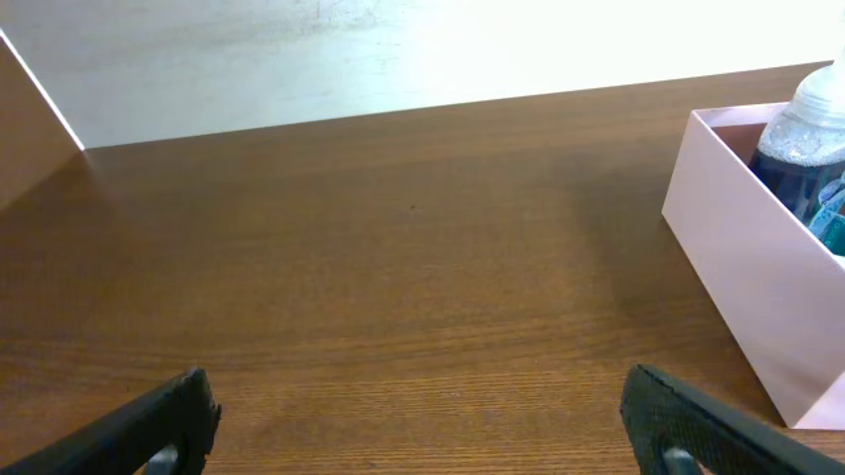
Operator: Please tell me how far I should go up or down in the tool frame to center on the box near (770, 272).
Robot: Down 4.4 cm.
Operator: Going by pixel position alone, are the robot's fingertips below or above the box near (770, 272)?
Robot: Below.
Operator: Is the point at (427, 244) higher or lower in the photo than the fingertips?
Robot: Higher.
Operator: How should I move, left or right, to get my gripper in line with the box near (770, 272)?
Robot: Right.
